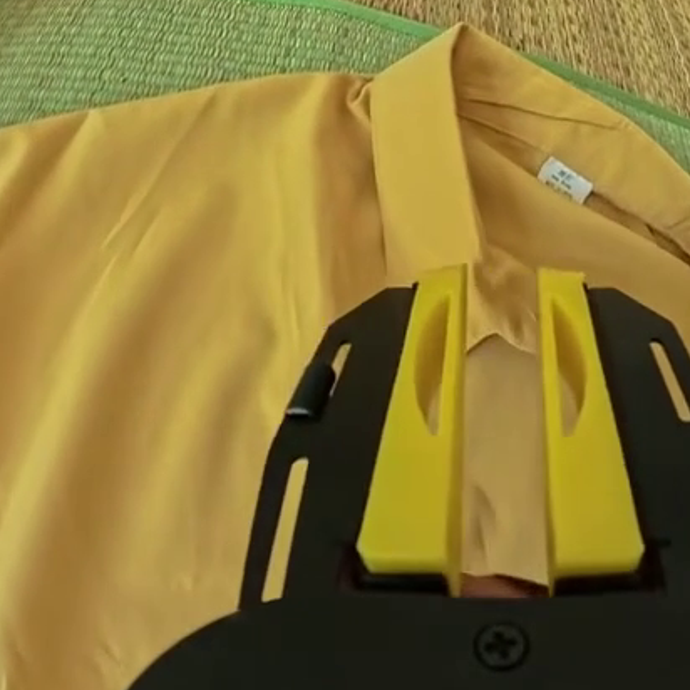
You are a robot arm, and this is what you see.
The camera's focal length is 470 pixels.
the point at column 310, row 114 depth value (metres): 0.222
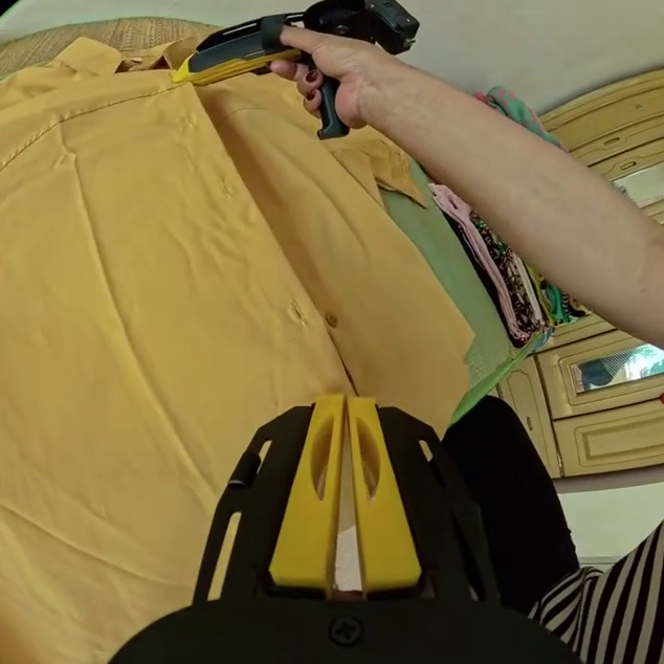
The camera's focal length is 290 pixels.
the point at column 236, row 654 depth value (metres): 0.029
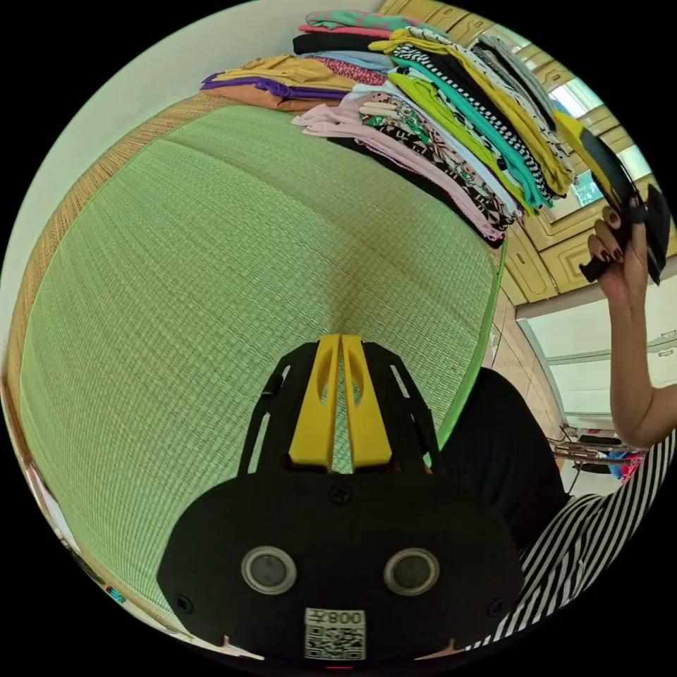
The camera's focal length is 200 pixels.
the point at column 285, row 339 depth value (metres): 0.146
